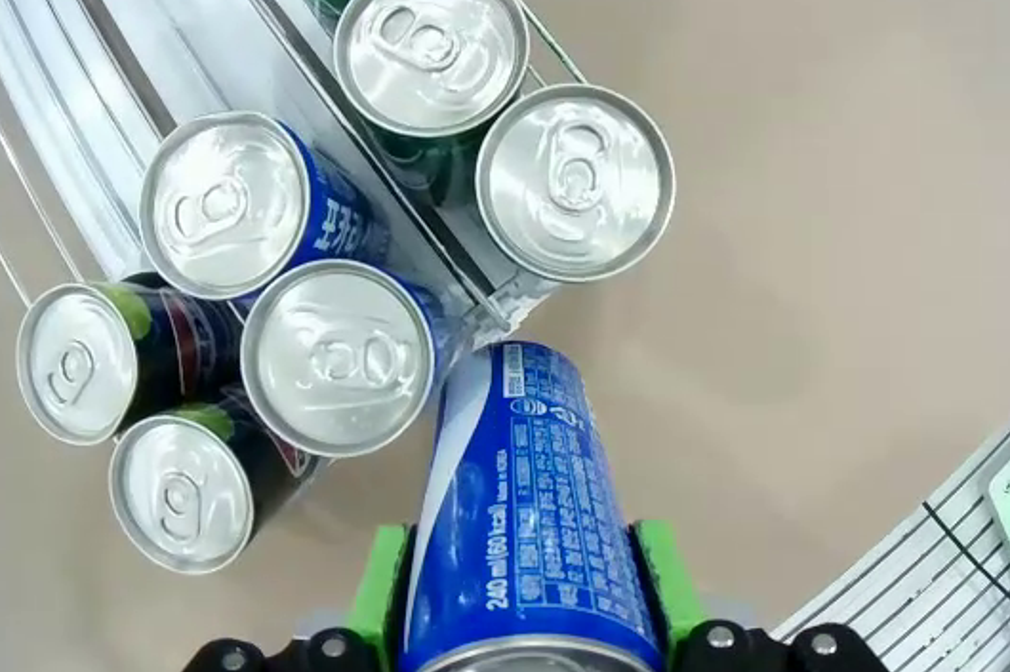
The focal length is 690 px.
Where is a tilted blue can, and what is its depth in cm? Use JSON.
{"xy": [519, 509], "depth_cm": 12.7}
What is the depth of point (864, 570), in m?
0.48
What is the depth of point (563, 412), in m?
0.17
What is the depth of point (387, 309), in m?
0.17
